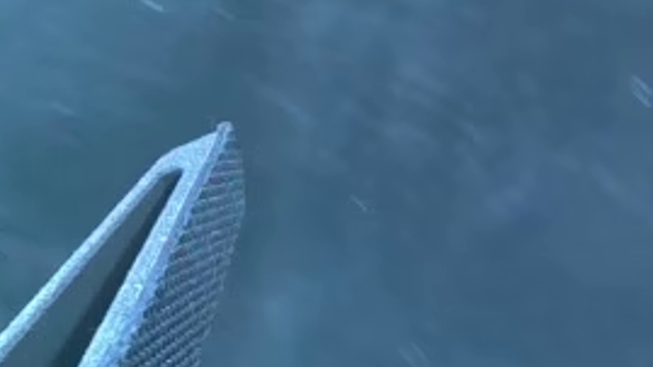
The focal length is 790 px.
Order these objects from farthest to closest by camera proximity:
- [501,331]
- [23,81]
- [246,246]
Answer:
[23,81]
[246,246]
[501,331]

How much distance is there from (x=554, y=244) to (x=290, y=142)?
0.428 feet

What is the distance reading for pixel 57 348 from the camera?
9.5 cm

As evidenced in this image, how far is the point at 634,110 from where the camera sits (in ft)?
1.152

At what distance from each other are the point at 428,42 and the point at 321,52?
5.1cm

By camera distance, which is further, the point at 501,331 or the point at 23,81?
the point at 23,81

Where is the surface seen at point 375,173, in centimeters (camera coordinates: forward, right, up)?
(36.5, 2.4, 0.4)

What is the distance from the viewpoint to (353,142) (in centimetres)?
37.0

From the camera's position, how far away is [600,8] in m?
0.363

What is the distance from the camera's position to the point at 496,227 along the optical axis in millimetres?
351

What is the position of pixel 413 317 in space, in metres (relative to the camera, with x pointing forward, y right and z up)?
(0.349, 0.040, -0.059)

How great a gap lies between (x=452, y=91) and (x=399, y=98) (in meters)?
0.025

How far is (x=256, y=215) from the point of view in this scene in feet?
1.216

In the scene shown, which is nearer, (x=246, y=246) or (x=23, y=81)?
(x=246, y=246)

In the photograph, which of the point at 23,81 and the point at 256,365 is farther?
the point at 23,81

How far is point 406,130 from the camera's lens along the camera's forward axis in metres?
0.367

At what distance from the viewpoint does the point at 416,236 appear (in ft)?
1.168

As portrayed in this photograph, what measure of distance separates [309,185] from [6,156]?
142 mm

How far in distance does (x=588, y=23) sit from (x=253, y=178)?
17.4 cm

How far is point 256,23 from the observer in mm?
391

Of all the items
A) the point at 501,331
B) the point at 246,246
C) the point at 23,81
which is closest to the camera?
the point at 501,331

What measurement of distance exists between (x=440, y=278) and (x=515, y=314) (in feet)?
0.122

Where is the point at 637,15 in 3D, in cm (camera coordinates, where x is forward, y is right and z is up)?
(36.0, 14.8, 8.1)
